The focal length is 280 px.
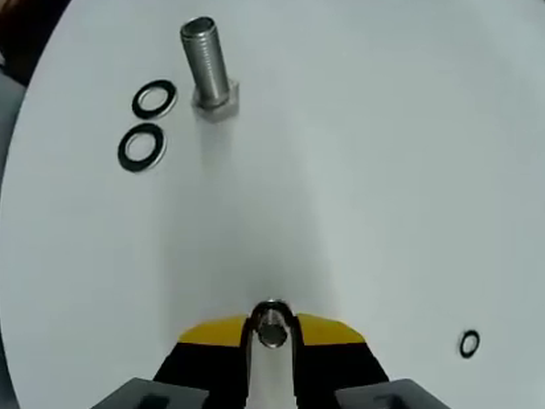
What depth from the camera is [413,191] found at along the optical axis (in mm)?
160

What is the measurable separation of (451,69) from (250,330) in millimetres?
260

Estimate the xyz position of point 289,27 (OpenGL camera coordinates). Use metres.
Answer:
(0.016, 0.150, -0.204)

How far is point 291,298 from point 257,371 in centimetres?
4.5

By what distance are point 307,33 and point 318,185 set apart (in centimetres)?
13.7

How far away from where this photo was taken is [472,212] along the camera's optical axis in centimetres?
15.6

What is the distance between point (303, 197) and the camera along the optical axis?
15.9 centimetres

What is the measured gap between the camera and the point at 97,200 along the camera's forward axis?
0.158m

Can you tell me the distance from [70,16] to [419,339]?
0.491 metres

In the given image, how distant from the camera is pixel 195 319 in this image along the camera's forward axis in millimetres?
138

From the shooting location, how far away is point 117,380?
12.4 centimetres

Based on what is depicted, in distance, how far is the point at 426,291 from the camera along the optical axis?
0.142m

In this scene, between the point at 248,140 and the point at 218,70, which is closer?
the point at 218,70

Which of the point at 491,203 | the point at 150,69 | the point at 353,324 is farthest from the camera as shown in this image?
the point at 150,69

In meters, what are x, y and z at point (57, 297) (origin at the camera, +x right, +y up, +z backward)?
(-0.141, -0.064, -0.138)

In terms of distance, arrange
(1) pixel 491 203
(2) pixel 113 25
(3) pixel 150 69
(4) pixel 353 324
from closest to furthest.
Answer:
(4) pixel 353 324 → (1) pixel 491 203 → (3) pixel 150 69 → (2) pixel 113 25

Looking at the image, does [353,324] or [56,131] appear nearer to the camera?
[353,324]

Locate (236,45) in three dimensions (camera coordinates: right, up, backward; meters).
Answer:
(-0.028, 0.126, -0.196)

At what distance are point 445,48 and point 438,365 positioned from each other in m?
0.269

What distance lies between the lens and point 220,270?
0.480 ft

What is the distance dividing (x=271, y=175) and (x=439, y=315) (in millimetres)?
134

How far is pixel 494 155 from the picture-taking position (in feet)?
0.557

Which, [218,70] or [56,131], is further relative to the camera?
[56,131]
